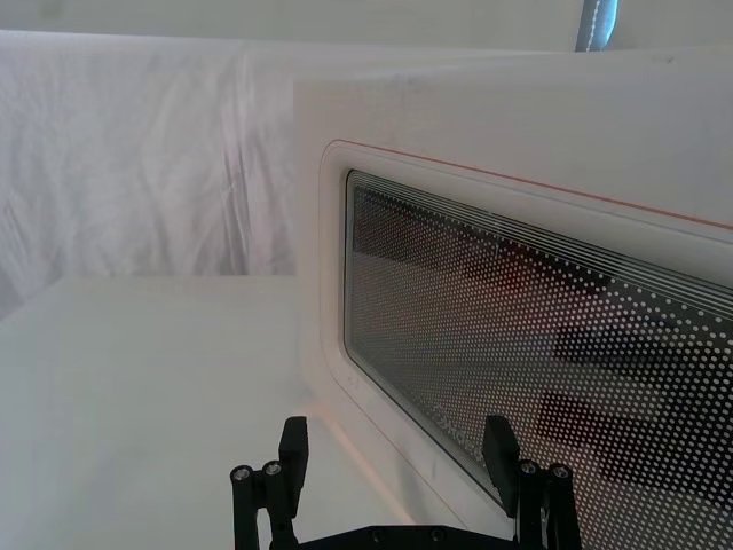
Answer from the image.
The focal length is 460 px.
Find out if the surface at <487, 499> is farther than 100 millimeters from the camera yes
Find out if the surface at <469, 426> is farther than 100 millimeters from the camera yes
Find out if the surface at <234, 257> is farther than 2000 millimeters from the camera no
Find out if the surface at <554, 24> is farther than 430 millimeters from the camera yes
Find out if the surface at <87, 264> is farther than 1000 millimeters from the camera no
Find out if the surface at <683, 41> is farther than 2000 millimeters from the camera no
